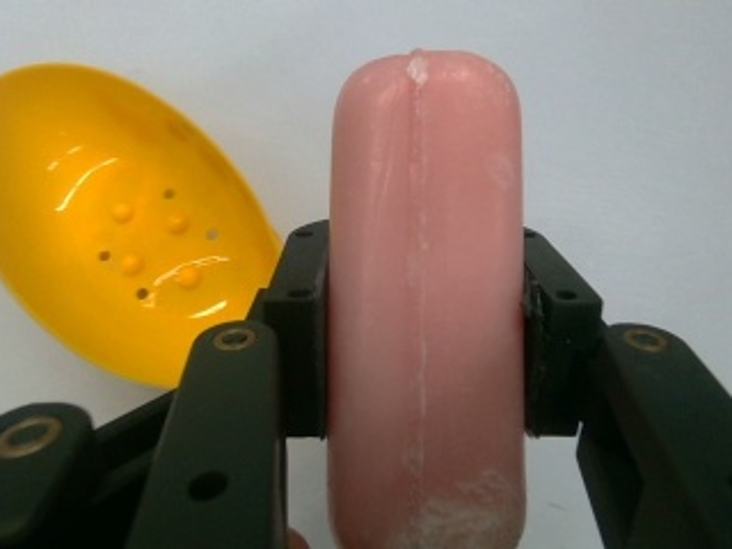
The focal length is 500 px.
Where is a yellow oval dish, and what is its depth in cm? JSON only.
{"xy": [129, 241], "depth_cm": 17.7}
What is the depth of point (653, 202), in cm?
21.8
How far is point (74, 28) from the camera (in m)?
0.228
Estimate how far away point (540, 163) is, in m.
0.221
